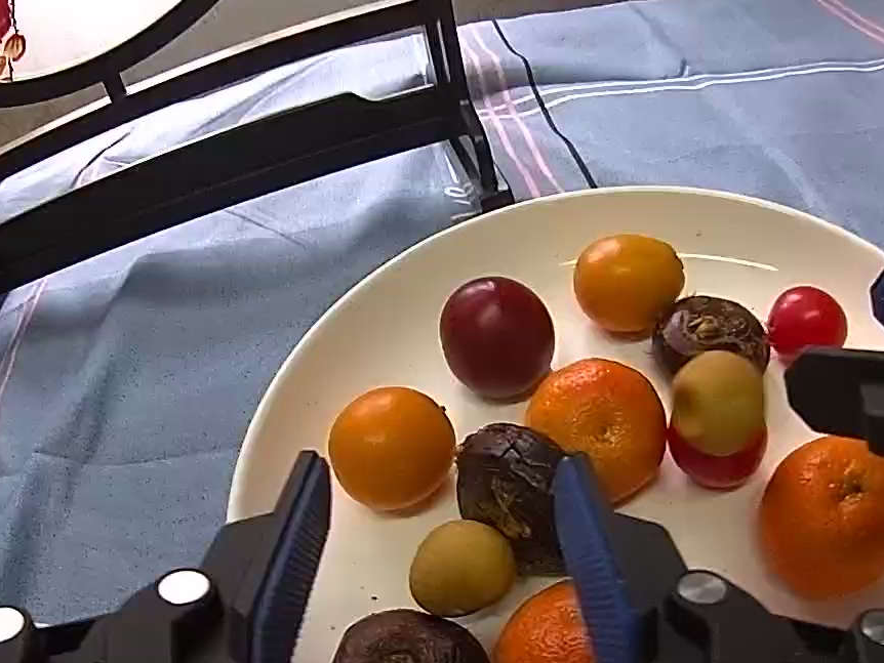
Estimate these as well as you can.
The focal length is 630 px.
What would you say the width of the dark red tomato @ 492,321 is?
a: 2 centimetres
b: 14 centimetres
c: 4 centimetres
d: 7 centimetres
c
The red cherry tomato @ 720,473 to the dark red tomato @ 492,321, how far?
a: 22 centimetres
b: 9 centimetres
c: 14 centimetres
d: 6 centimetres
b
